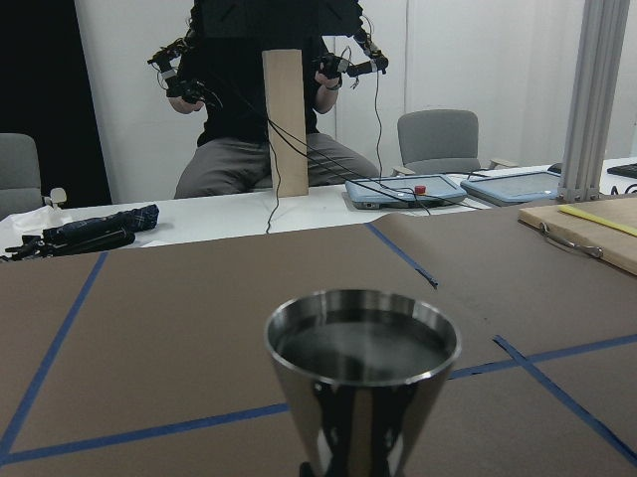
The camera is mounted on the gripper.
Query: I want to know how far the point at column 380, row 396 is from the camera. Report lengths in inches.
Result: 4.9 in
Query: I want to know how far the point at column 140, row 263 is from the camera. Report lengths in inches.
Result: 25.0 in
Query: I want to know how far the point at column 90, row 325 is from the camera. Report lengths in inches.
Result: 18.9 in
Query: I want to know how far the point at column 572, row 369 is from the camera. Report lengths in inches.
Result: 15.2 in
Query: I want to know how far the point at column 238, row 429 is from the camera. Report lengths in inches.
Result: 13.2 in
Query: I want to know how far the point at column 593, row 219 is from the camera. Report lengths in inches.
Result: 26.4 in
